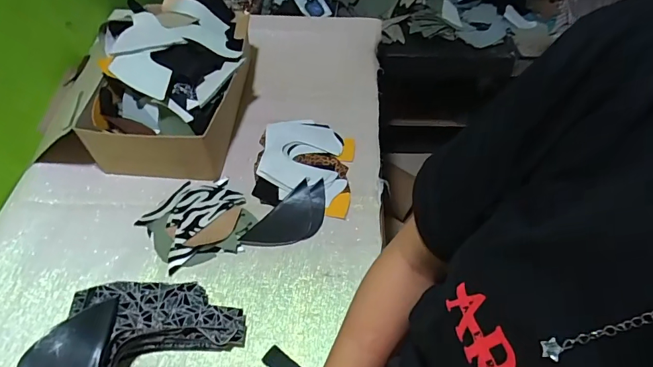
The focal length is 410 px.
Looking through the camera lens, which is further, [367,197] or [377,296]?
[367,197]

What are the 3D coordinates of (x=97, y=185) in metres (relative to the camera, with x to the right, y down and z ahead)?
(-0.376, 0.003, 0.699)

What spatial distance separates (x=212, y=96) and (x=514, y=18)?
87.0 centimetres

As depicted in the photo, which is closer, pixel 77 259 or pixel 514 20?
pixel 77 259

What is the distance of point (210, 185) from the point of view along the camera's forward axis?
0.683m

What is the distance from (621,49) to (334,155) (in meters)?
0.551

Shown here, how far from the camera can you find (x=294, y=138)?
0.733 m

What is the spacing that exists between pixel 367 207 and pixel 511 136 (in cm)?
44.8

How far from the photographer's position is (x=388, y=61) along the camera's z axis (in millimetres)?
1045

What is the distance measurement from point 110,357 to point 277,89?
0.526m

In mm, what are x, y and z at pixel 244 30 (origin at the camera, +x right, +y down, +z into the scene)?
(-147, -275, 743)

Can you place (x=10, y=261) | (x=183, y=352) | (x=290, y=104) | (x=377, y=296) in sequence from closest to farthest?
(x=377, y=296)
(x=183, y=352)
(x=10, y=261)
(x=290, y=104)

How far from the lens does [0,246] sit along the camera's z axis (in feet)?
2.054

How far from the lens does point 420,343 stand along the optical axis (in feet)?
0.985

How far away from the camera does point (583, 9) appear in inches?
43.81

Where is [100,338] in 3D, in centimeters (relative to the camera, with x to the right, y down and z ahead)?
(-25.3, 17.4, 48.2)

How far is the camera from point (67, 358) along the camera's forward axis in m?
0.456

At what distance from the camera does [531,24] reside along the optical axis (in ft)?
3.586

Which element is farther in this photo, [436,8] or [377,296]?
[436,8]

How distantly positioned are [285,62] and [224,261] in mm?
430

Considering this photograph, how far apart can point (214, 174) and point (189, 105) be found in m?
0.119

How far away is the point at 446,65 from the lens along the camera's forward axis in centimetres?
101.2

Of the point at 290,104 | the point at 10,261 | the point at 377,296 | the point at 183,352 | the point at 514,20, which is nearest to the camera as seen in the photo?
the point at 377,296
